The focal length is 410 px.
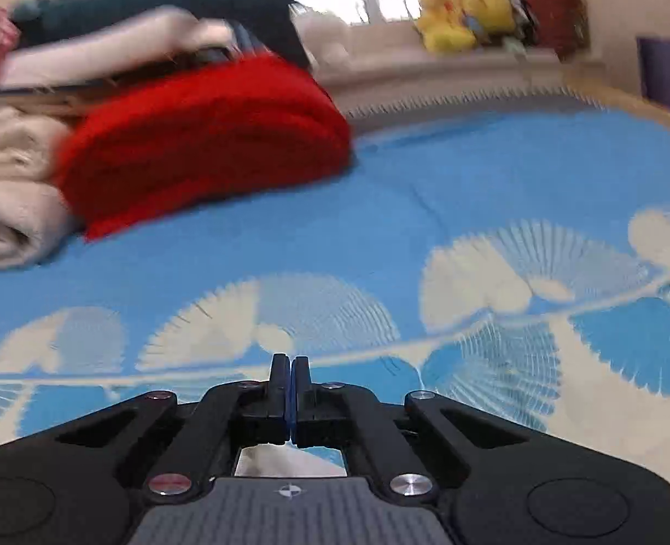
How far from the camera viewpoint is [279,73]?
0.725 m

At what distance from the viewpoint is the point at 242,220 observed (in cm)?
67.8

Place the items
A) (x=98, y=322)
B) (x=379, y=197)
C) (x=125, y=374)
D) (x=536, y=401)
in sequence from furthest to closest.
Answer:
(x=379, y=197) → (x=98, y=322) → (x=125, y=374) → (x=536, y=401)

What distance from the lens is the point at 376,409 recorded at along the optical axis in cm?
8.8

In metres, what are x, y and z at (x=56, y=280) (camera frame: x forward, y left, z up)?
(0.632, 0.513, -0.015)

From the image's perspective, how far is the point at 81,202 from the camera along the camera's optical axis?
0.713 metres

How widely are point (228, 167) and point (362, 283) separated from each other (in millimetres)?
394

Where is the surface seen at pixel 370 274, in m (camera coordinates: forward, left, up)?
(0.477, -0.041, -0.003)

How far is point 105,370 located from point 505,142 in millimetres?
814

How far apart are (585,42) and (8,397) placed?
171.1cm

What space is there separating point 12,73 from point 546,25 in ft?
5.144

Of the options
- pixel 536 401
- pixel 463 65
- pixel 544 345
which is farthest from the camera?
pixel 463 65

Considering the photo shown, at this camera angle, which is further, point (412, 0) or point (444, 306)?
point (412, 0)

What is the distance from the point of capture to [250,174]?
2.400 feet

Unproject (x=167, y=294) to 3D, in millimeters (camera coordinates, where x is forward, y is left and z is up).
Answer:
(521, 226, -30)

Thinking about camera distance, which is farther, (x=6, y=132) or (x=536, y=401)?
(x=6, y=132)

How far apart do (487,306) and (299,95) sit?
49.9 cm

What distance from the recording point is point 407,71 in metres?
1.098

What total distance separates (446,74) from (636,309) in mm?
995

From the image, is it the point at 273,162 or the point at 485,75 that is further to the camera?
the point at 485,75

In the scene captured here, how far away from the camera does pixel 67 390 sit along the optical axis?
1.251 feet

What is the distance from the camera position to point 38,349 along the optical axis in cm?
45.5

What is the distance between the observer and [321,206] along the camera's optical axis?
2.174 ft
